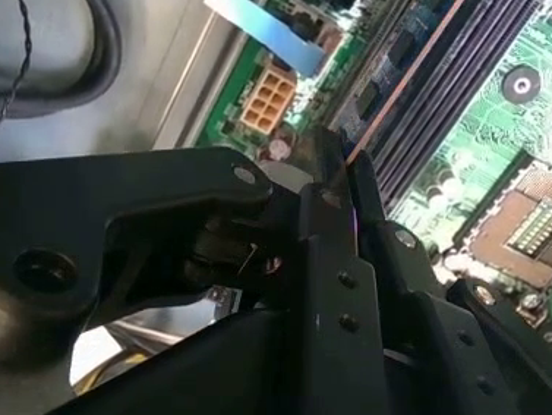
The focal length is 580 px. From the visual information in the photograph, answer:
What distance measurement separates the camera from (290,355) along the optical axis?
0.078 m

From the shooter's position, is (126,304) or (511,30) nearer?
(126,304)

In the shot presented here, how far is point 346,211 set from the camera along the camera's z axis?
0.394ft

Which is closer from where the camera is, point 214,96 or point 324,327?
point 324,327

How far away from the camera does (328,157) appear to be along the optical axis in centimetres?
14.5

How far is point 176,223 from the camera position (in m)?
0.098

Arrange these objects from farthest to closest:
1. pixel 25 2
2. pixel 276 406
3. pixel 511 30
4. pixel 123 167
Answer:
pixel 25 2 > pixel 511 30 > pixel 123 167 > pixel 276 406

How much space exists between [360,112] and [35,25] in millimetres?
107

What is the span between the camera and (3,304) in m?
0.065

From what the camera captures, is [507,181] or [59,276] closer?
[59,276]

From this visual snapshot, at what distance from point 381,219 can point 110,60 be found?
107mm

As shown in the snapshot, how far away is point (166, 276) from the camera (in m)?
0.105

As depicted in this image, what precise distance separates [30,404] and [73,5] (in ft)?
0.486

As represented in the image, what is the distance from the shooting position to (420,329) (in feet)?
0.303

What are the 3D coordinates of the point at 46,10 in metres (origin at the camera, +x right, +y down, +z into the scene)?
(-0.072, -0.062, 0.184)

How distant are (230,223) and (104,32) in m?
0.105

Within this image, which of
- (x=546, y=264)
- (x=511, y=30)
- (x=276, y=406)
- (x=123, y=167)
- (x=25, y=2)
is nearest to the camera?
(x=276, y=406)

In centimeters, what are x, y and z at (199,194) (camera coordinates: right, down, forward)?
(-1.3, -0.2, 10.0)

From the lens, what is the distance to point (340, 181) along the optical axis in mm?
136

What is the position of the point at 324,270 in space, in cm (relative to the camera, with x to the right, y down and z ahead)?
(0.8, 1.0, 9.3)

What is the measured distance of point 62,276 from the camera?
0.074 meters

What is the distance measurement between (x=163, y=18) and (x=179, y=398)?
0.142m
